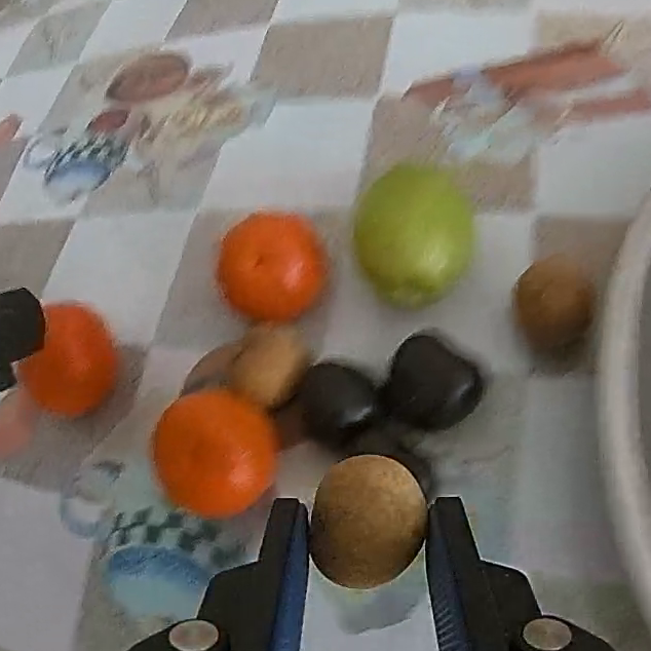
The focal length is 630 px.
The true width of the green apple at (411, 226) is 0.040 meters.
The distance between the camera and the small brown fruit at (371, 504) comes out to 0.114 meters.
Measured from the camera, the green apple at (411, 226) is 0.183 meters away.
